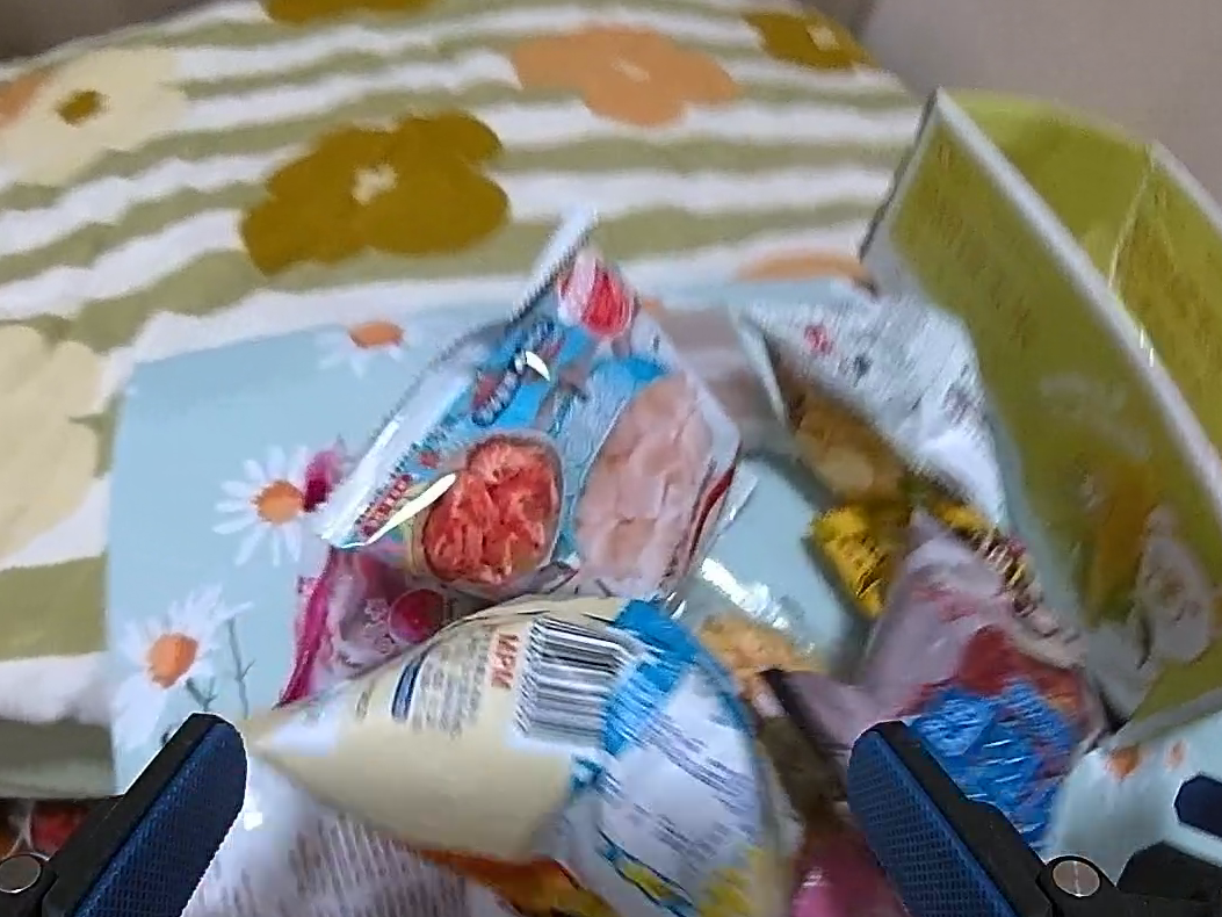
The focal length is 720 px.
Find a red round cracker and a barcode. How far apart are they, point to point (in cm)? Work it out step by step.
Red round cracker: at (540, 461), depth ≈ 18.4 cm
Barcode: at (573, 674), depth ≈ 14.3 cm
Offset in the image plane ≈ 4.7 cm
Depth offset = 18.4 − 14.3 = 4.1 cm
Straight-line distance = √(offset in the image plane² + depth offset²) = √(4.7² + 4.1²) = 6.2 cm
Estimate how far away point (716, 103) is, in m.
0.781
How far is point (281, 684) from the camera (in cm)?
22.9
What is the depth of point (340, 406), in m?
0.290
